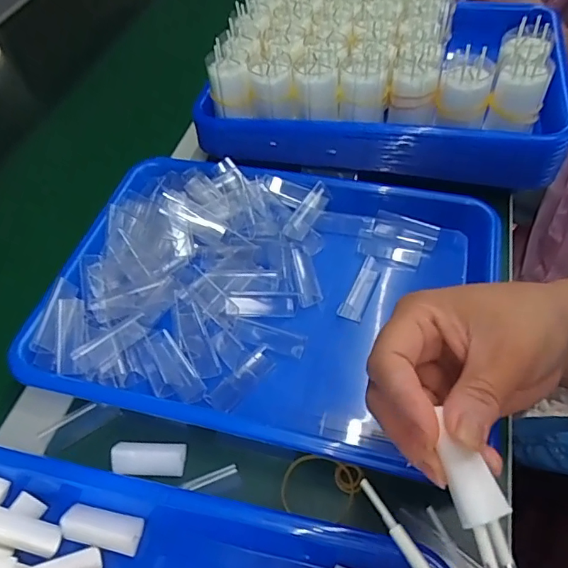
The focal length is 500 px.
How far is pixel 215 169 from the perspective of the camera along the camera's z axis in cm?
45.5

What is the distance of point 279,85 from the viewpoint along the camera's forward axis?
1.443 feet

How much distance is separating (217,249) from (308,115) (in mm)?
155

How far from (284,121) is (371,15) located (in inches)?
5.57

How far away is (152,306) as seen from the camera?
0.374m

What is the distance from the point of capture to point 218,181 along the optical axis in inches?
17.58

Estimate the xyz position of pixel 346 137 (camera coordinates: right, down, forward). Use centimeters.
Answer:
(5.4, -12.8, 44.4)

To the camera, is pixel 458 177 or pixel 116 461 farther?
pixel 458 177

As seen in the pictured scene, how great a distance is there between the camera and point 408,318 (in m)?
0.226

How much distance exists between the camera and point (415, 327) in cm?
22.4

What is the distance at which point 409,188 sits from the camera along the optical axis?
0.437m

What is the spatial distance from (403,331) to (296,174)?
264 millimetres

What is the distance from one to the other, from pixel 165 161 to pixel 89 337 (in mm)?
198

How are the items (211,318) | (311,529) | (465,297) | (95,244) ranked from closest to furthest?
(465,297) < (311,529) < (211,318) < (95,244)

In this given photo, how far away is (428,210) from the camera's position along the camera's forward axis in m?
0.438

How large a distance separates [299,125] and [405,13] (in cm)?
16.0

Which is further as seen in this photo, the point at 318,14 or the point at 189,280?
the point at 318,14

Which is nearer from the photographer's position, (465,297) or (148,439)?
(465,297)

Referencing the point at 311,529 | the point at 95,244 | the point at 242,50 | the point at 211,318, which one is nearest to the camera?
the point at 311,529

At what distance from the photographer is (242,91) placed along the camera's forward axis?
17.75 inches

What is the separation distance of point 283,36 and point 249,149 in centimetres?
10.8

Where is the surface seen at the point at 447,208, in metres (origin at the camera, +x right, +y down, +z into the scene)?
(0.140, -0.064, 0.434)

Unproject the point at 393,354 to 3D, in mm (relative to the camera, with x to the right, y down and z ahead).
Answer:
(46, 30, 211)
